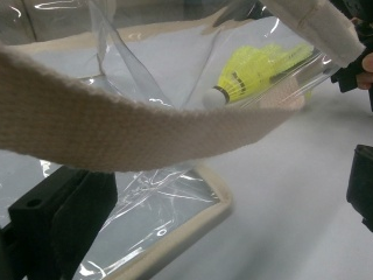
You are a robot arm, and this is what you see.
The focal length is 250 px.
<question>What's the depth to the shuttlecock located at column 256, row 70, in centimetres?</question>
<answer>28.6 cm</answer>
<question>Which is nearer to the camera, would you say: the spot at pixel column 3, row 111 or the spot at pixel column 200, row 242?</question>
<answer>The spot at pixel column 3, row 111</answer>
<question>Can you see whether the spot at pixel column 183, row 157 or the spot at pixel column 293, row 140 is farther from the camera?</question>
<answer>The spot at pixel column 293, row 140</answer>
